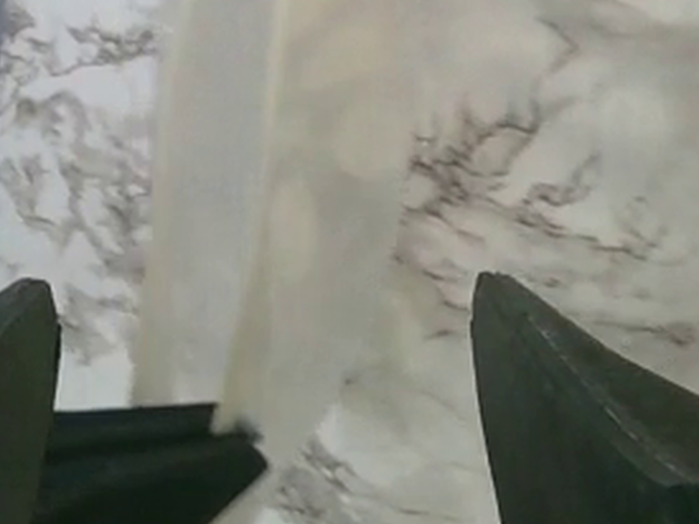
Prompt: What distance is pixel (471, 217) from the camera at?
A: 10 centimetres
B: 18 centimetres
C: 66 centimetres
D: 35 centimetres
Response: D

Prompt: Pixel (387, 492) or pixel (522, 362), which one's closer?
A: pixel (387, 492)
B: pixel (522, 362)
Response: B

Prompt: Pixel (34, 441) and pixel (387, 471): which of them is farther from the lens?
A: pixel (34, 441)
B: pixel (387, 471)
Response: B

Prompt: Could you tell me how far apart pixel (34, 441) and pixel (110, 209) really are?
A: 39 centimetres
B: 84 centimetres
Response: A

Prompt: Tell me if pixel (39, 92) is beyond 76 centimetres from the camera.
A: Yes
B: No
Response: B

Prompt: What's the z-distance of pixel (110, 209) from the camera?
A: 51 centimetres
B: 109 centimetres
Response: A

